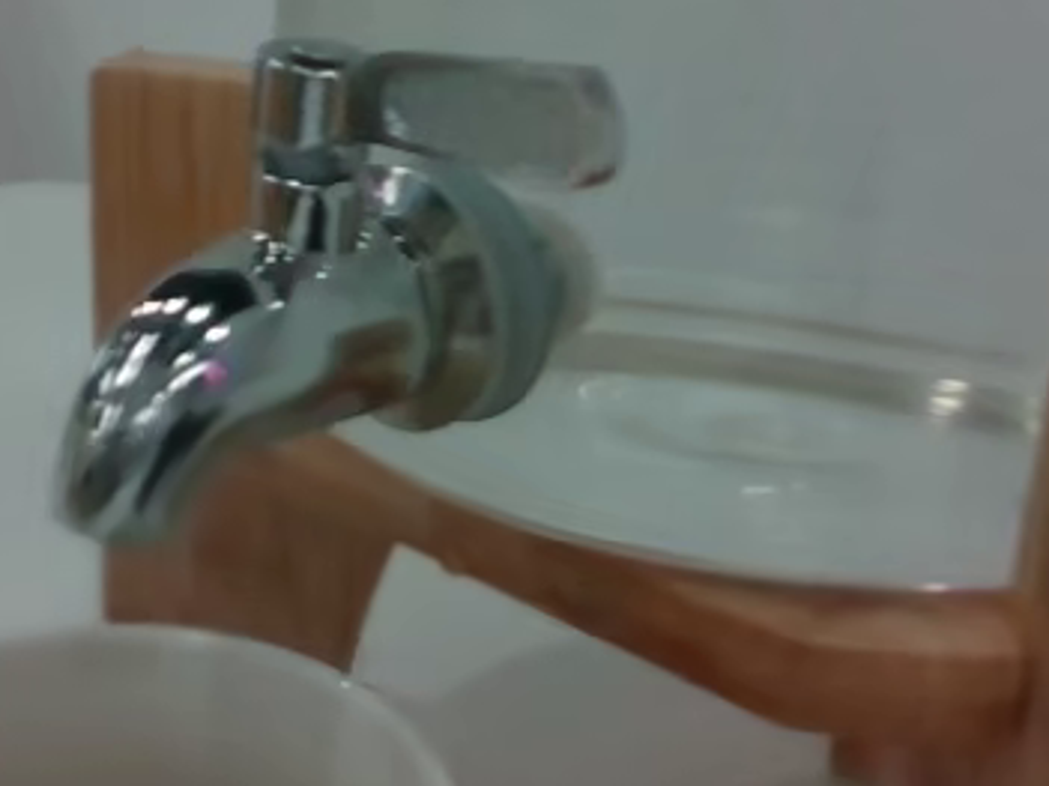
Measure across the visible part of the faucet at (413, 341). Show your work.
Physical size ≈ 4.1 cm
Opposite edges: (226, 240), (520, 399)
Size in pixels = sqrt((520 - 226)^2 + (399 - 240)^2) = 334 px
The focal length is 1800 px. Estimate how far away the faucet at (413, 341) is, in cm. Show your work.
Distance from the camera = focal length * physical size / size in pixels = 1800 * 4.1 / 334 = 22.1 cm
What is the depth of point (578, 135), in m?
0.164
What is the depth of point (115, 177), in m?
0.296
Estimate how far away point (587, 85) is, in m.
0.163
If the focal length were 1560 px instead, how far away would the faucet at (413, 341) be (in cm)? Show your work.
Distance from the camera = focal length * physical size / size in pixels = 1560 * 4.1 / 334 = 19.1 cm
